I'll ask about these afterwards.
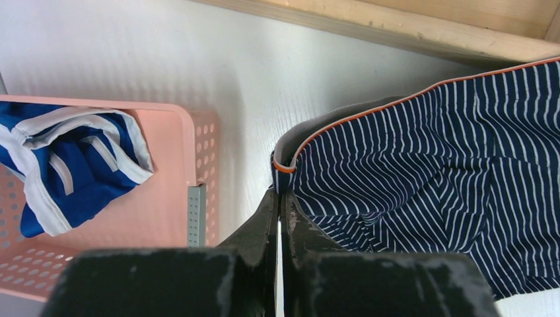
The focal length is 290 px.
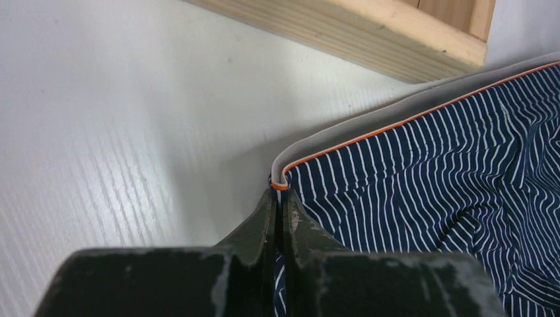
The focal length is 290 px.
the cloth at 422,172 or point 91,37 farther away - The cloth at 422,172
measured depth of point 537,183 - 260 mm
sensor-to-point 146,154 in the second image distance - 154 mm
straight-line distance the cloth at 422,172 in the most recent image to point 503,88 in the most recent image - 98 mm
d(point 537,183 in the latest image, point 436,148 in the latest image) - 139 mm
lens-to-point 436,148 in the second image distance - 204 mm
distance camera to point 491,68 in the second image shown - 236 mm
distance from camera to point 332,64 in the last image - 187 mm
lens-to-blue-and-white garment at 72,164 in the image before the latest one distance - 288 mm
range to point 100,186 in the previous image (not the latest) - 306 mm
